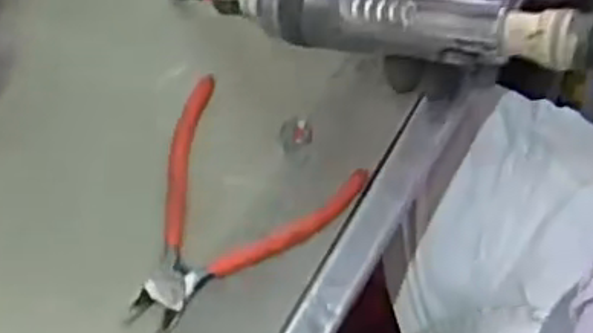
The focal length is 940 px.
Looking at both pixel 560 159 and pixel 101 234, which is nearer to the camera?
pixel 101 234

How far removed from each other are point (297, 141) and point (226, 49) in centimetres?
7.0

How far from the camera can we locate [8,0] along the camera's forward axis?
57.1cm

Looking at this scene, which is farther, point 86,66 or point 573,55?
point 86,66

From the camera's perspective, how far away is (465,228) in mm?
649

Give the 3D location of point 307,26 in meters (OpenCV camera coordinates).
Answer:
(0.006, -0.078, 0.523)

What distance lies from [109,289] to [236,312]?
0.073m

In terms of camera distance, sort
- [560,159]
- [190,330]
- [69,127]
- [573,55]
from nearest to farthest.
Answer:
1. [573,55]
2. [190,330]
3. [69,127]
4. [560,159]

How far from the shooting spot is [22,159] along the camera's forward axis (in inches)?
21.62

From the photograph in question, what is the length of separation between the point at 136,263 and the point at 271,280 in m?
0.077

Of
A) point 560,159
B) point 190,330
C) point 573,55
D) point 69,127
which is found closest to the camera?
point 573,55

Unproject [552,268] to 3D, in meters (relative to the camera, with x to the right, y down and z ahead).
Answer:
(0.147, 0.058, 0.539)

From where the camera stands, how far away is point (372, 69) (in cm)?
54.5

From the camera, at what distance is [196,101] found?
551 millimetres

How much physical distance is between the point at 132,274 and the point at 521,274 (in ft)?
0.739

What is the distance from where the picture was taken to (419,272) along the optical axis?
66.0 cm

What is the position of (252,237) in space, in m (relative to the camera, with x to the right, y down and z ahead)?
(-0.024, 0.040, 0.529)

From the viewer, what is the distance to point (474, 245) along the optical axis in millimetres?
643

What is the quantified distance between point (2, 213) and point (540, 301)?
1.011ft

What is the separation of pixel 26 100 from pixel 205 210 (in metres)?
0.128

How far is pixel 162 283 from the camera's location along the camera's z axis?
20.07 inches

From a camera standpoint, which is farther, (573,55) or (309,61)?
(309,61)

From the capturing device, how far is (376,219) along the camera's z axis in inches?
20.81
